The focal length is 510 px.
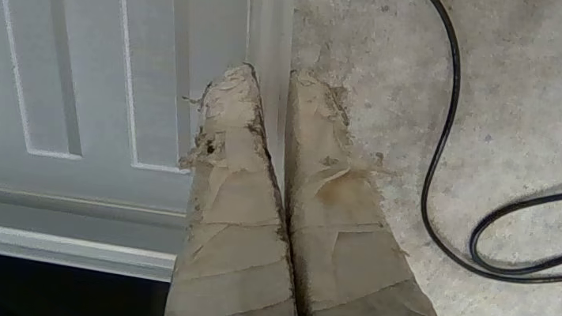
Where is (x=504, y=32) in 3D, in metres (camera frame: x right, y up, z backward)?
(0.179, 0.102, -0.421)

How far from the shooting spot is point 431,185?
1.604ft

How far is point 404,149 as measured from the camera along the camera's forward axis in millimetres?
468

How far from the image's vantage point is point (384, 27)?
41.1cm

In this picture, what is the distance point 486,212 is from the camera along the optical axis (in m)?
0.51

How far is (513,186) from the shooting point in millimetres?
496

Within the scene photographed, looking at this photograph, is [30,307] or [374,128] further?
[374,128]

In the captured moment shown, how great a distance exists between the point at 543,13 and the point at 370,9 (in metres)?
0.14

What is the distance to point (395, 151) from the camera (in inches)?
18.43

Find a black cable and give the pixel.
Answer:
(455, 90)

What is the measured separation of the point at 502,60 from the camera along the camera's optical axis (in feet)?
1.42

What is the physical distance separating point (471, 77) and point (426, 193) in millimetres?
115

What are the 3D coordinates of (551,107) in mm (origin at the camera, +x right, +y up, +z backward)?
(230, 45, -458)

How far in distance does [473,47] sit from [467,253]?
0.705 ft

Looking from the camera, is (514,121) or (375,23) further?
(514,121)

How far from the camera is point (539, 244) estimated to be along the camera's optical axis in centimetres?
53.4

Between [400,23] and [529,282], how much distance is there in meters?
0.32
